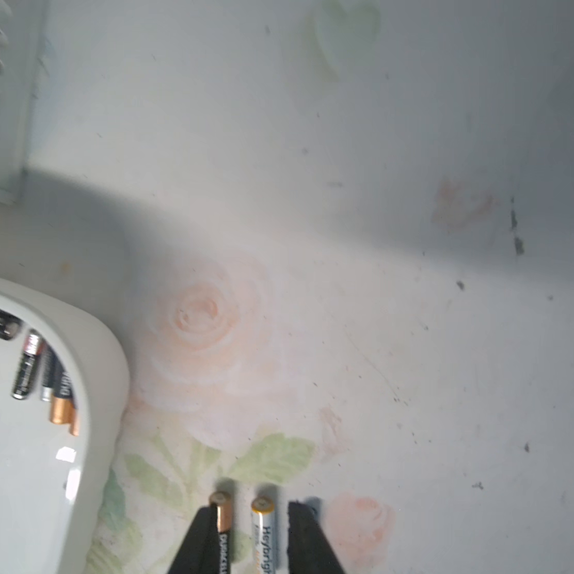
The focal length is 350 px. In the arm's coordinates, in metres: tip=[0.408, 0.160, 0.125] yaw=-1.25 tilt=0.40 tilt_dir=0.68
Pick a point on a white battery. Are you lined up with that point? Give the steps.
White battery: pixel (261, 508)
Going straight down, the gripper lands at: (271, 390)
Gap right in the image ~ -0.004 m
Gap up in the image ~ -0.065 m
Image right, in the arm's axes = (cos(yaw), sin(yaw)) = (cos(-1.25), sin(-1.25)) = (0.315, -0.949)
Image up, in the arm's axes = (-sin(yaw), cos(yaw)) = (0.949, 0.315)
Move = gap right * image right + gap up * image up = -0.004 * (0.315, -0.949) + (-0.065) * (0.949, 0.315) = (-0.063, -0.017) m
Target = tip + move = (0.408, 0.160) + (-0.063, -0.017) = (0.345, 0.143) m
Distance to move = sqrt((-0.063)**2 + (-0.017)**2) = 0.065 m
Lined up (within 0.02 m)? 0.065 >= 0.02, so no
